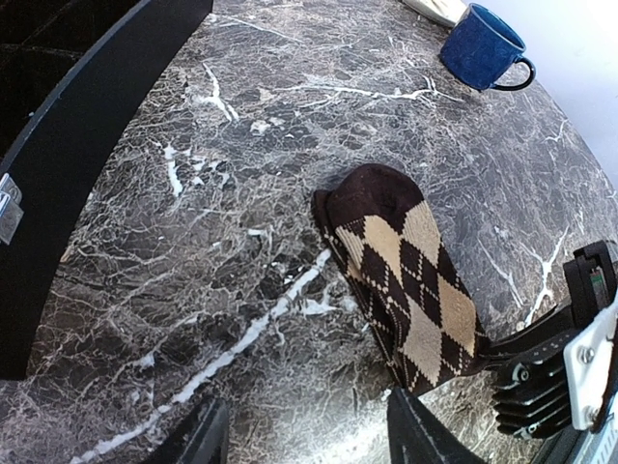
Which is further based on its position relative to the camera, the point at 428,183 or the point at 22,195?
the point at 428,183

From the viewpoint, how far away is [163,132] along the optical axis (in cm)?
20.4

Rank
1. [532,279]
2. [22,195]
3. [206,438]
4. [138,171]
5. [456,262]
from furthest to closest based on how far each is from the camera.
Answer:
[532,279] → [456,262] → [138,171] → [22,195] → [206,438]

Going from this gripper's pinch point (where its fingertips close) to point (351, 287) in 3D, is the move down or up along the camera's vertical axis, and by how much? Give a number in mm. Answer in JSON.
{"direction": "up", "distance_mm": 19}

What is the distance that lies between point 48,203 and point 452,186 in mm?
285

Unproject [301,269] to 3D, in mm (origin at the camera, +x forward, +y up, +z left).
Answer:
(192, -21, 0)

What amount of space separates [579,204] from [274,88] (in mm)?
420

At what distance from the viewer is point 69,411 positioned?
0.400 feet

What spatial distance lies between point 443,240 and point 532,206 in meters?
0.16

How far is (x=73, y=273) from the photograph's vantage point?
0.15 m

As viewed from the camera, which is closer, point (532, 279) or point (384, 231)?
point (384, 231)

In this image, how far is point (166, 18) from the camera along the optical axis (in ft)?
0.61

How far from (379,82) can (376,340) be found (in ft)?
0.78

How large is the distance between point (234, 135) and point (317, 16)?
0.22m

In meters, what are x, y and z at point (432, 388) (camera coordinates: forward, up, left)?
(0.170, -0.090, -0.077)

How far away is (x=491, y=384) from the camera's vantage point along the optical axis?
0.19m

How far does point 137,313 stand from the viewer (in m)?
0.15

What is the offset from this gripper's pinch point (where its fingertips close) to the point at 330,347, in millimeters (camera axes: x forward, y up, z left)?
(86, -11, -14)

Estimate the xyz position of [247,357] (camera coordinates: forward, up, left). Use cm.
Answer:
(16.2, -6.4, 2.8)

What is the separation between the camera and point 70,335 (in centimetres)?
13.8

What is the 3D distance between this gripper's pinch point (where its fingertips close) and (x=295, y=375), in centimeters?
7.8

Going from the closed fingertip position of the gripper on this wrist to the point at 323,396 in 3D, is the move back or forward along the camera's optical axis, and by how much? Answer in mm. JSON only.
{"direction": "forward", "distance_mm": 73}

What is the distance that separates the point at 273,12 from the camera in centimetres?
30.5

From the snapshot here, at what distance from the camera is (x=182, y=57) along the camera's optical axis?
239mm

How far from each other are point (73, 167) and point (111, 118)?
1.73 inches

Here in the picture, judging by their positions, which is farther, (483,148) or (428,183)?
(483,148)

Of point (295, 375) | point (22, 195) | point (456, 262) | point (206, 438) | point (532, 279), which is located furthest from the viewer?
point (532, 279)
